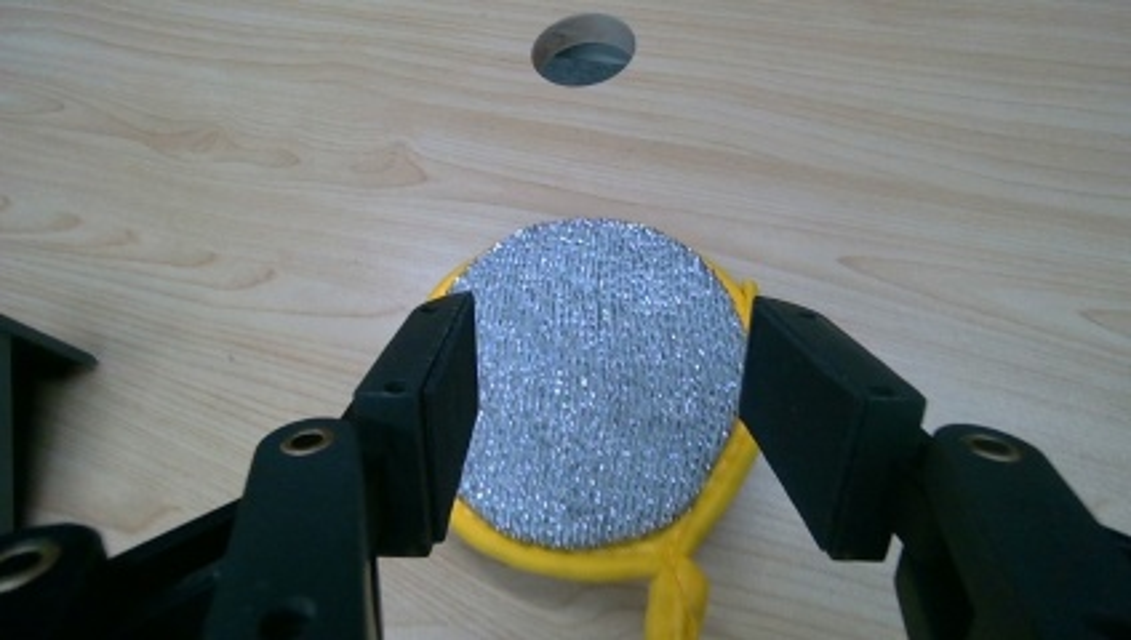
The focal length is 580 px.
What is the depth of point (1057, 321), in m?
0.188
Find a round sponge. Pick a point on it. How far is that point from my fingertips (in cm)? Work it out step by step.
Where the fingertips would meet: pixel (610, 353), depth ≈ 11.2 cm
Round sponge: pixel (604, 388), depth ≈ 17.0 cm
Ahead = object depth - fingertip depth = 17.0 - 11.2 = 5.8 cm
Right of the fingertips ≈ 0.3 cm
Down from the fingertips ≈ 1.3 cm
Total distance = sqrt(ahead^2 + right^2 + down^2) = sqrt(5.8^2 + 0.3^2 + 1.3^2) = 6.0 cm
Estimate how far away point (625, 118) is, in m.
0.253
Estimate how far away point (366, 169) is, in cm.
26.3
